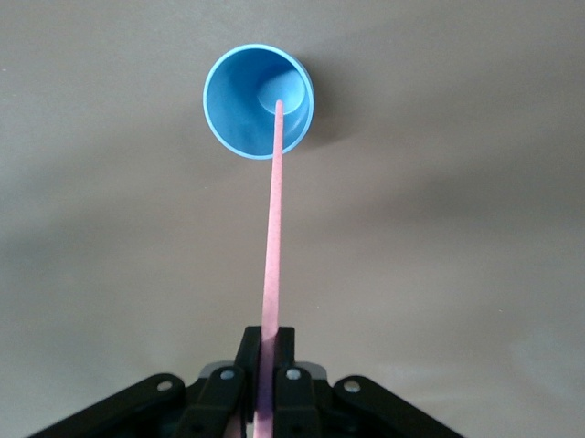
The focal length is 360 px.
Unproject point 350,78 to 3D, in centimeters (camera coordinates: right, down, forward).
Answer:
(5.2, -13.3, 33.0)

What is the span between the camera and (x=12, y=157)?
0.408m

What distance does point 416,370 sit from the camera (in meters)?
0.480

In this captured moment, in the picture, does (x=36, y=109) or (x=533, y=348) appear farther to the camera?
(x=533, y=348)

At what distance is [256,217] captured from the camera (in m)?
0.406

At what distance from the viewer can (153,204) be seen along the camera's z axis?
0.415 meters

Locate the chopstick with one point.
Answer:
(273, 229)

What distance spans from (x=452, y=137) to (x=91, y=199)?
1.340ft

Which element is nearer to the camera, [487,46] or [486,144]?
[487,46]

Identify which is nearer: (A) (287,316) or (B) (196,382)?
(B) (196,382)

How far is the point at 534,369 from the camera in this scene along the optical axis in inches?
17.92

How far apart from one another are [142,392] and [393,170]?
12.39 inches

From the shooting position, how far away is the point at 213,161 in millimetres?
382

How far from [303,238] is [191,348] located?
0.821ft

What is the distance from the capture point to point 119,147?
15.26 inches

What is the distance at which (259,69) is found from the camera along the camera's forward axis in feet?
0.987

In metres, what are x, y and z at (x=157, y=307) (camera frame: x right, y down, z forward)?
(-0.188, 0.119, 0.484)

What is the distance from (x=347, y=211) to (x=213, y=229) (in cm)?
15.9
